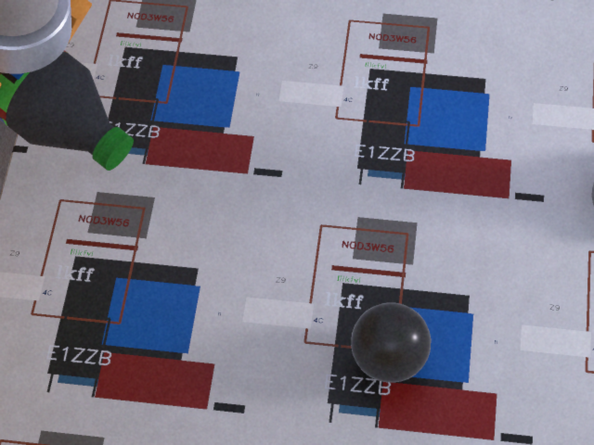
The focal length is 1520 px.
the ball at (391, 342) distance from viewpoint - 124 centimetres
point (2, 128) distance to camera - 147 centimetres
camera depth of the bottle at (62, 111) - 109 centimetres
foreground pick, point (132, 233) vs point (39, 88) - Point (39, 88)
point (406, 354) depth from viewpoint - 124 centimetres
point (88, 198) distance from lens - 139 centimetres
